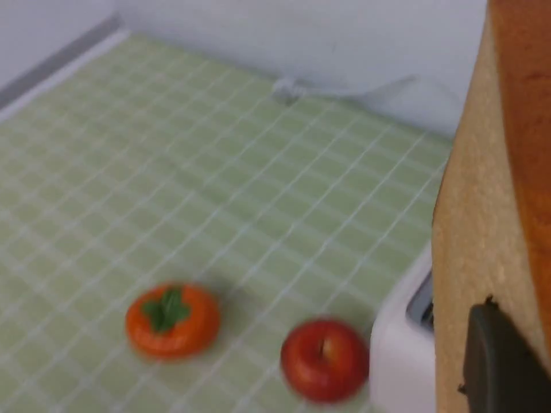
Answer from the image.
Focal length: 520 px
Where along the depth axis is point (193, 354), counting from the camera?
1: 50.5 cm
2: 74.9 cm

1

Find the real distance, not the image one, between point (159, 169) and point (376, 127).
1: 31.3 cm
2: 16.7 cm

1

Is distance camera to point (227, 308) smaller than 100 cm?
1: No
2: Yes

2

